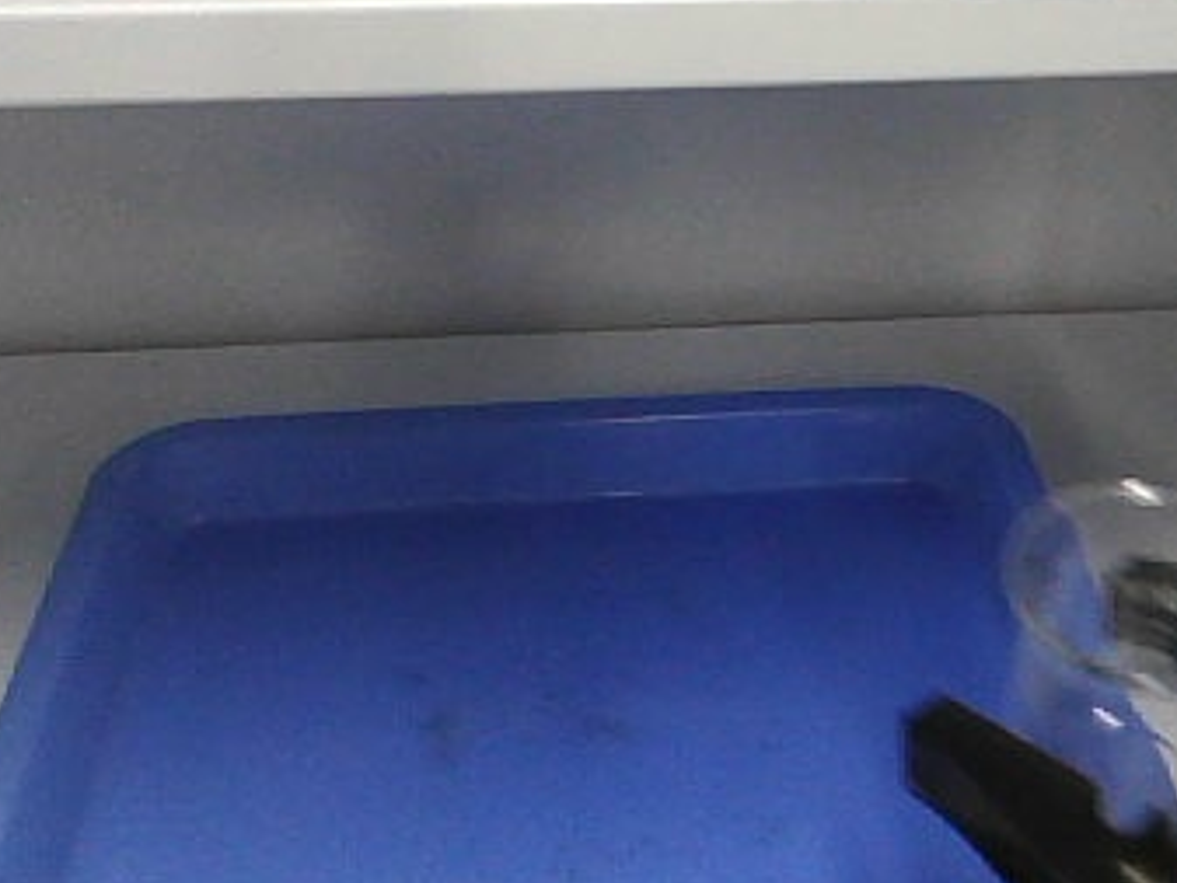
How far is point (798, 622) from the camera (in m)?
0.579
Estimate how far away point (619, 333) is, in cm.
75.9
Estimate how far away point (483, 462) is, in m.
0.631
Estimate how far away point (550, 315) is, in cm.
76.3
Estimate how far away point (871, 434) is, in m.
0.640
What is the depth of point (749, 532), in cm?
62.5
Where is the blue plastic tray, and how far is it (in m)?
(581, 720), 0.538 m
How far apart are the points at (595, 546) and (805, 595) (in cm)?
8.0
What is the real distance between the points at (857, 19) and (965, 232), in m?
0.448
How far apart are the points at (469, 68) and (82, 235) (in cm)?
46.6
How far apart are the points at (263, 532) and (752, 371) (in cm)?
21.4
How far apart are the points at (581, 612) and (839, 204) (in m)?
0.244
